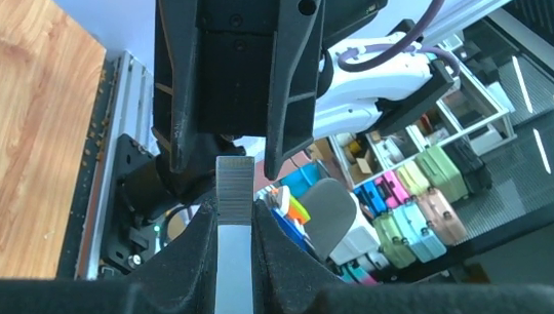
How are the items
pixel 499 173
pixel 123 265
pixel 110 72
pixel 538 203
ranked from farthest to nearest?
pixel 499 173
pixel 538 203
pixel 110 72
pixel 123 265

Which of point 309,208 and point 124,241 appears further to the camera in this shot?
point 309,208

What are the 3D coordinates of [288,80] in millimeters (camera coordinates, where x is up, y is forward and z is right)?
(29, 171, 4)

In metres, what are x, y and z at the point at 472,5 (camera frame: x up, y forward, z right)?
(0.254, 0.767, 0.326)

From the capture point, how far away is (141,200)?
491mm

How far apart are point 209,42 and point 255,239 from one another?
0.435ft

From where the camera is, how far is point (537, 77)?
14.316 ft

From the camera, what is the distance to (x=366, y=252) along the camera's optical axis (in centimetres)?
430.2

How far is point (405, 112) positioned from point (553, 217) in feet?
12.615

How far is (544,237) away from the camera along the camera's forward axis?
3720 mm

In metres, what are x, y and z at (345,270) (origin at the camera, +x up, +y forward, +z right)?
(-1.084, 4.336, 0.640)

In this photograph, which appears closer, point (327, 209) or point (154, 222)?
point (154, 222)

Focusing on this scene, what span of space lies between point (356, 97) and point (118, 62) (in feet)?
1.435

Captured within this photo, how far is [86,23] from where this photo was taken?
67.6 centimetres

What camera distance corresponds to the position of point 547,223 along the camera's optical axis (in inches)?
147.04

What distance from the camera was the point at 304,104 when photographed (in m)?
0.218

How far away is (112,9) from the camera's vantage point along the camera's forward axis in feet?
2.204

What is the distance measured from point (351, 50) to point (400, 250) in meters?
4.143

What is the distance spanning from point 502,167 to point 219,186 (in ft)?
14.957

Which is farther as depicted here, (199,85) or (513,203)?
(513,203)

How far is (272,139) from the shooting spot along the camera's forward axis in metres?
0.159

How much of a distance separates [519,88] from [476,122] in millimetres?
546

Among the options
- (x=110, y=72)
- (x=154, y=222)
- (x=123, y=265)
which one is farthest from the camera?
(x=110, y=72)
